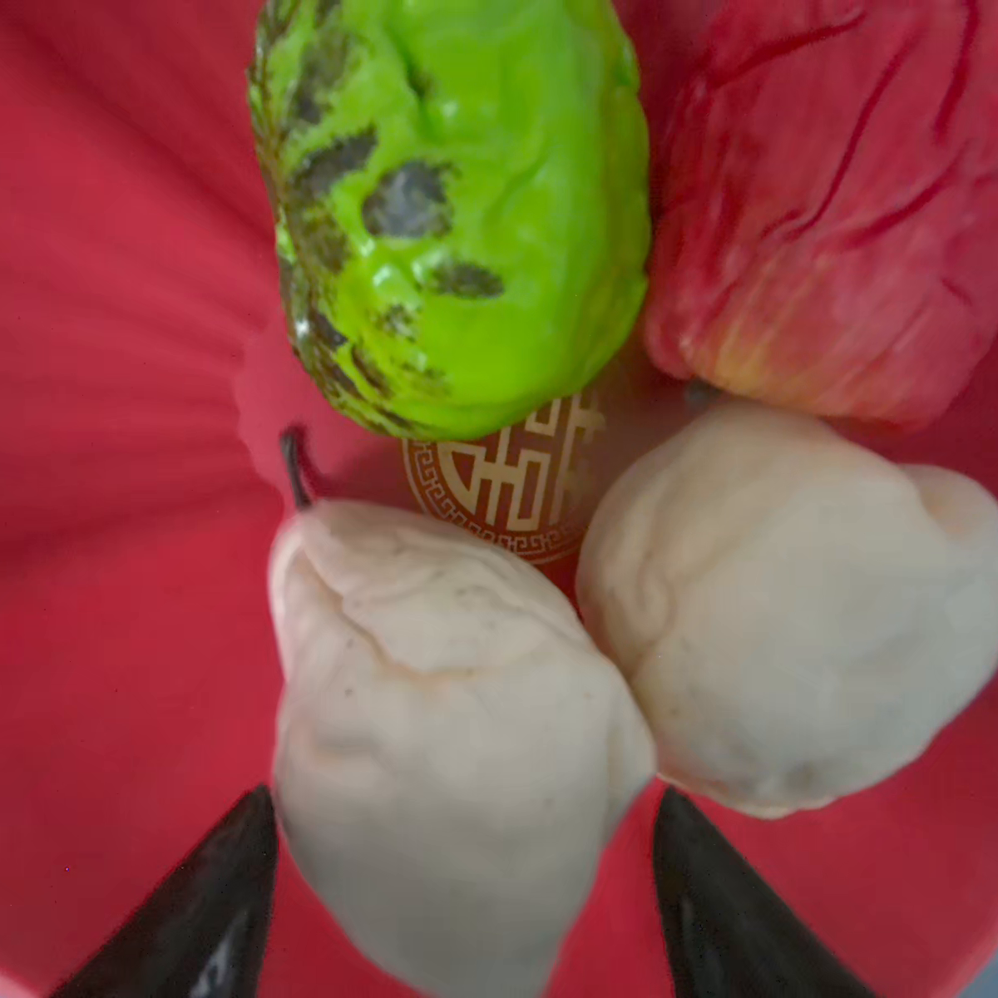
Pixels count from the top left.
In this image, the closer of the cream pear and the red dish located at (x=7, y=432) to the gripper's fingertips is the cream pear.
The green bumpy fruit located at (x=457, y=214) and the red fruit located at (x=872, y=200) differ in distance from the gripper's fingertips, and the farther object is the red fruit.
